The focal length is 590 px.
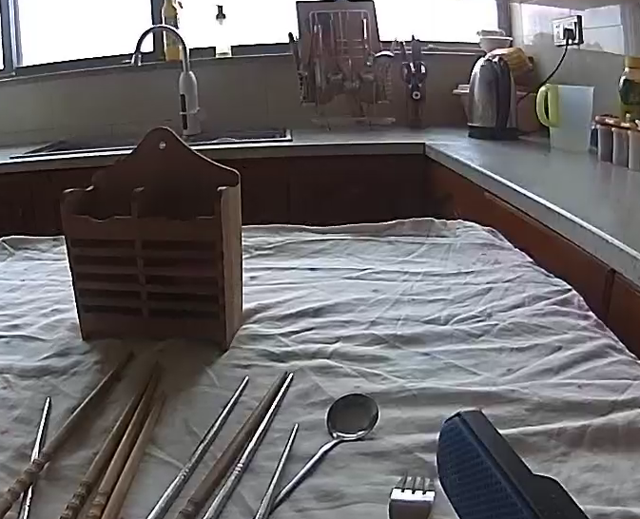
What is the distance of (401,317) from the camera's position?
0.557 meters

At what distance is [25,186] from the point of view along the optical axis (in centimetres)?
145.7

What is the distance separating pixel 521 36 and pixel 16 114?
1.943 meters

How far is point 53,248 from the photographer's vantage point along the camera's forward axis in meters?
0.765

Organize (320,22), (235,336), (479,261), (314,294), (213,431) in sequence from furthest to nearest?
1. (320,22)
2. (479,261)
3. (314,294)
4. (235,336)
5. (213,431)

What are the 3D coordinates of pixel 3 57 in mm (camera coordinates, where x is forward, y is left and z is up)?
(2022, 1254, 832)

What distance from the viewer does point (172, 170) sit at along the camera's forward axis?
519 millimetres

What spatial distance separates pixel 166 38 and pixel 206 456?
1.825 m

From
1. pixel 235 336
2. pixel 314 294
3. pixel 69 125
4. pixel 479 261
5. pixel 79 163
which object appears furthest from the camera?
pixel 69 125

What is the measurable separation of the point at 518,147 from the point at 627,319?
90.5 cm

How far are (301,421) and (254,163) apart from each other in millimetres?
1157

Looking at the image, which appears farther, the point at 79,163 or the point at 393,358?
the point at 79,163

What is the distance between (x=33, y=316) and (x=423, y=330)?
0.387m

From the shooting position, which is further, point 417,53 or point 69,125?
point 69,125

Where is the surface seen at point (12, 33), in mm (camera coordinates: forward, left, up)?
(1998, 1203, 924)

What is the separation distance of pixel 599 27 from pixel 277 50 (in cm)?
114.1

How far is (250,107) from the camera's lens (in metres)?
1.963

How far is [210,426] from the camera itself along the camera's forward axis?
382 mm

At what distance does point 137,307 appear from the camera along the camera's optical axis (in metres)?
0.496

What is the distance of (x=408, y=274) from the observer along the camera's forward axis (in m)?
0.671

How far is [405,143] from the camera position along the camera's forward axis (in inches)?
58.65

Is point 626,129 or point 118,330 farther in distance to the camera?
point 626,129

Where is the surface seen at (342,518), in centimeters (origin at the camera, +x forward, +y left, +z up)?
(29.8, -1.7, -14.0)
